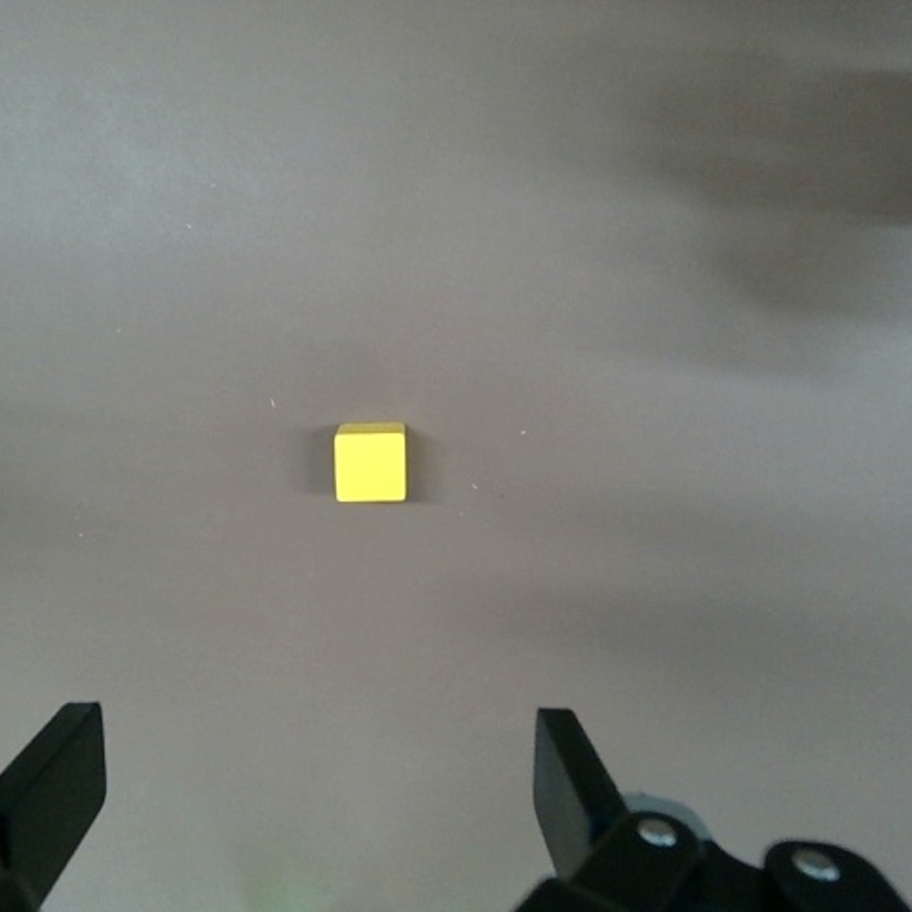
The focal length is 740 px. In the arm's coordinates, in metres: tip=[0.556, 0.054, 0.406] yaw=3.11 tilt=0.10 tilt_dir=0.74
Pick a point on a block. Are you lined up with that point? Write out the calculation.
Block: at (367, 451)
Going straight down, the gripper lands at: (390, 449)
Gap right in the picture ≈ -0.016 m
Gap up in the picture ≈ -0.002 m
Picture right, in the arm's axes = (cos(yaw), sin(yaw)) = (cos(3.11), sin(3.11)) = (-1.000, 0.032)
Picture up, in the arm's axes = (-sin(yaw), cos(yaw)) = (-0.032, -1.000)
Move = gap right × picture right + gap up × picture up = -0.016 × (-1.000, 0.032) + (-0.002) × (-0.032, -1.000) = (0.016, 0.001) m
New position = tip + move = (0.556, 0.054) + (0.016, 0.001) = (0.572, 0.055) m
Length of the move = √(0.016² + 0.001²) = 0.016 m
Lined up (within 0.02 m)? 0.016 < 0.02, so yes
